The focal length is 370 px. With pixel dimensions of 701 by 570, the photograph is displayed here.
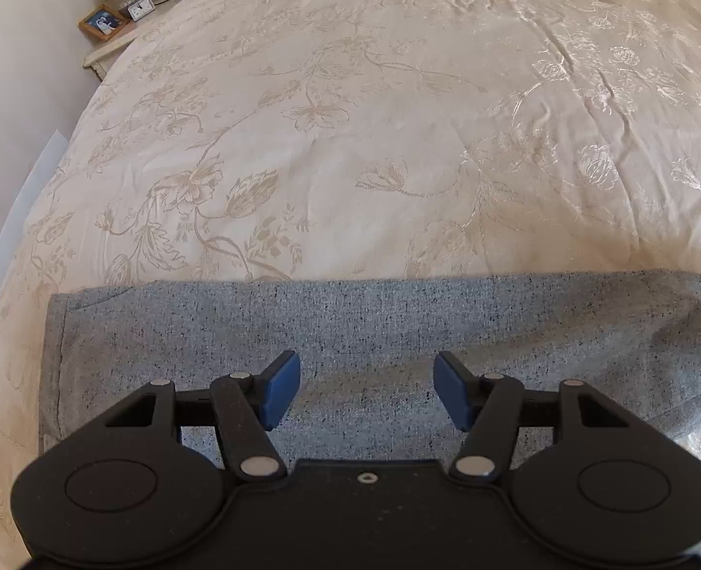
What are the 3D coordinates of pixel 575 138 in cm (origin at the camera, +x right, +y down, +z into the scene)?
(22.6, -14.7, 29.7)

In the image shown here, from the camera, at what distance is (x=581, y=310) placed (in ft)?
0.755

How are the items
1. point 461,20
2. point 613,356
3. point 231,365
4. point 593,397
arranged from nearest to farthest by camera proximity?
point 593,397 → point 613,356 → point 231,365 → point 461,20

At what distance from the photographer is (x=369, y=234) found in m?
0.296

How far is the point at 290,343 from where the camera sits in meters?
0.264

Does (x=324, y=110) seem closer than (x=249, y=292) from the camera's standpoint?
No

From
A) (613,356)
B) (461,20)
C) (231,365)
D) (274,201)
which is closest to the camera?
(613,356)

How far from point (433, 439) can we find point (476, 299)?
0.334ft

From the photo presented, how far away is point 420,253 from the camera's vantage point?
28.0 centimetres

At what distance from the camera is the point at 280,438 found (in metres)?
0.234

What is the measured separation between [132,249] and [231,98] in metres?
0.239

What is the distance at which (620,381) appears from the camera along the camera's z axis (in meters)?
0.205

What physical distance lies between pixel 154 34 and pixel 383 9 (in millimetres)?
596

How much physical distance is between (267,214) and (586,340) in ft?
0.926

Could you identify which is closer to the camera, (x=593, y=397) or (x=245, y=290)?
(x=593, y=397)

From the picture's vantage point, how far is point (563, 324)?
22.9 cm

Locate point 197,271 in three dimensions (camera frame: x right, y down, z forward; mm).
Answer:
(-142, -12, 319)

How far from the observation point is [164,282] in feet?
1.013

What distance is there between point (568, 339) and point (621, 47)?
1.667ft

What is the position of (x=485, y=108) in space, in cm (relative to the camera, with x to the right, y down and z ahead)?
(14.0, -18.5, 33.5)

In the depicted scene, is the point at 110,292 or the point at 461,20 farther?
the point at 461,20

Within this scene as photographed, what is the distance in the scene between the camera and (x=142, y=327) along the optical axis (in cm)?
29.2

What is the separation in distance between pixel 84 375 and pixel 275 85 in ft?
1.342
